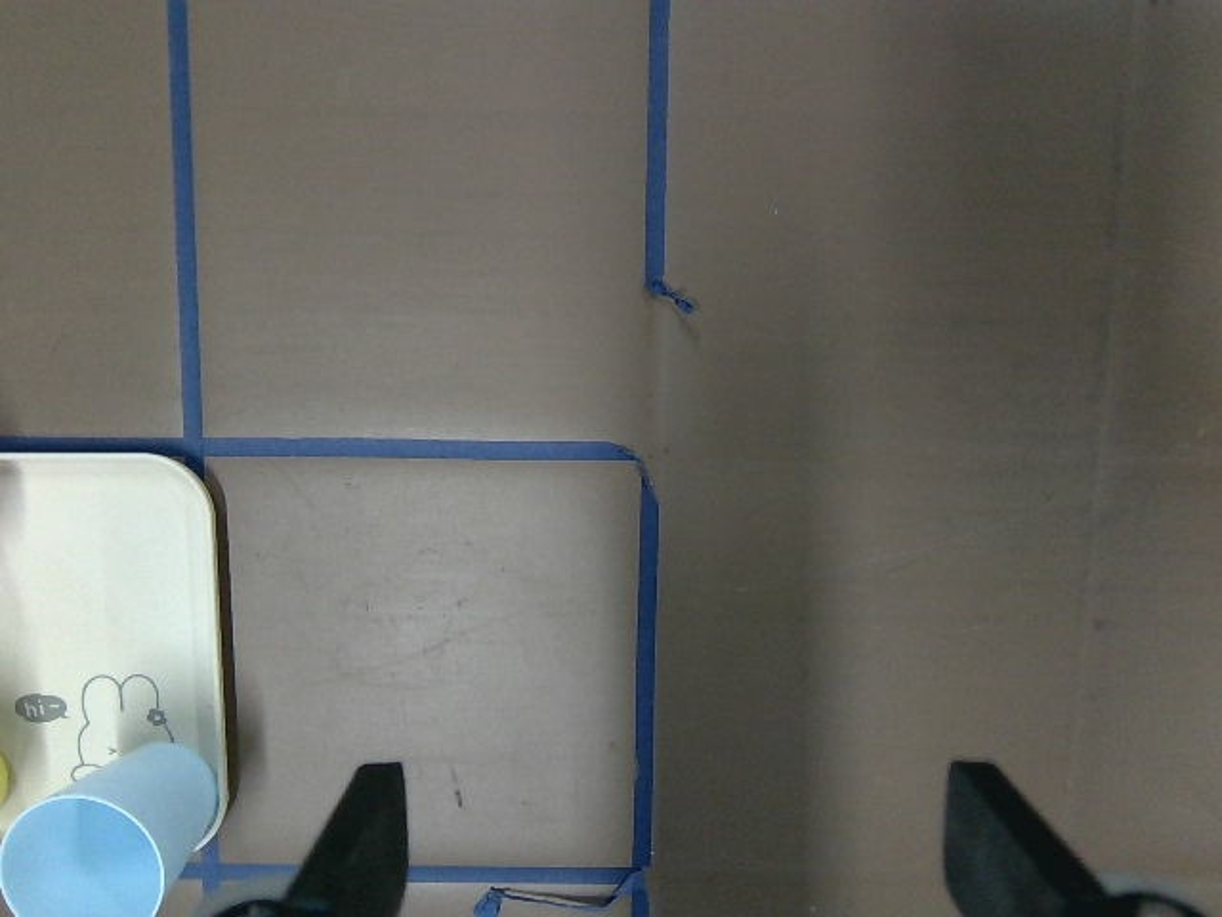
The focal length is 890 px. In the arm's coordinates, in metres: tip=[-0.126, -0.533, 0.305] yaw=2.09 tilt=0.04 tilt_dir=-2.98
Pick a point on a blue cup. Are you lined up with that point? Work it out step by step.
Blue cup: at (104, 845)
Where the gripper would land: (634, 527)
Error right in the picture ≈ -0.282 m
Error up in the picture ≈ -0.160 m
Picture right, in the arm's axes = (cos(yaw), sin(yaw)) = (cos(2.09), sin(2.09)) = (-0.496, 0.868)
Picture up, in the arm's axes = (-sin(yaw), cos(yaw)) = (-0.868, -0.496)
Move = error right × picture right + error up × picture up = -0.282 × (-0.496, 0.868) + (-0.160) × (-0.868, -0.496) = (0.279, -0.165) m
Target = tip + move = (-0.126, -0.533) + (0.279, -0.165) = (0.153, -0.698) m
Length of the move = √(0.279² + (-0.165)²) = 0.324 m
Lined up (within 0.02 m)? 0.324 ≥ 0.02, so no
